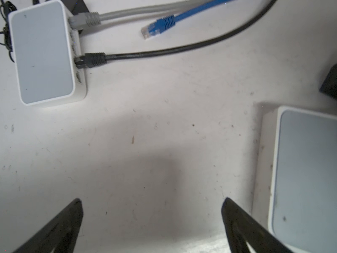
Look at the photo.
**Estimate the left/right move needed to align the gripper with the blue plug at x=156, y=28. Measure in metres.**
0.010 metres to the right

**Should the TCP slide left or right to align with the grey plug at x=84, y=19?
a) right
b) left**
b)

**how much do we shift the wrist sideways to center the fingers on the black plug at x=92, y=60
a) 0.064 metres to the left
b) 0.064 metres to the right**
a)

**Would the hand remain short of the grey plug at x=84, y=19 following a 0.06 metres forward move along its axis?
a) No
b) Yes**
b)

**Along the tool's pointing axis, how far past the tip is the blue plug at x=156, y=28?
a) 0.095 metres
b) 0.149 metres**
b)

